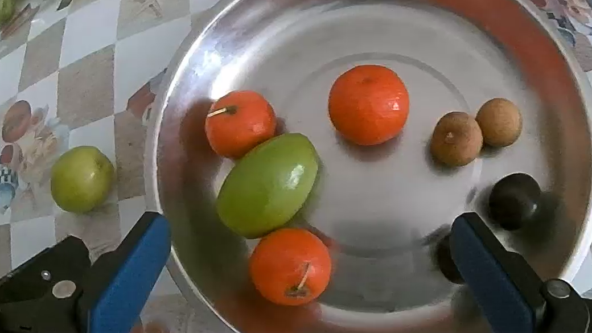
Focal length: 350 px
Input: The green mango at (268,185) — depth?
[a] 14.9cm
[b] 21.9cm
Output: a
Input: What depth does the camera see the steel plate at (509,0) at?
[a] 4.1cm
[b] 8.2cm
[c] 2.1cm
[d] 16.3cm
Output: d
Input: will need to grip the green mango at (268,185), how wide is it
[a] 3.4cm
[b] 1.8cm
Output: a
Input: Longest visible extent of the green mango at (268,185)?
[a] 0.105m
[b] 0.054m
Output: b
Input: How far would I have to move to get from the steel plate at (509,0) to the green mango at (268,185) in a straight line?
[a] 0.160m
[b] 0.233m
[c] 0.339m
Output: a
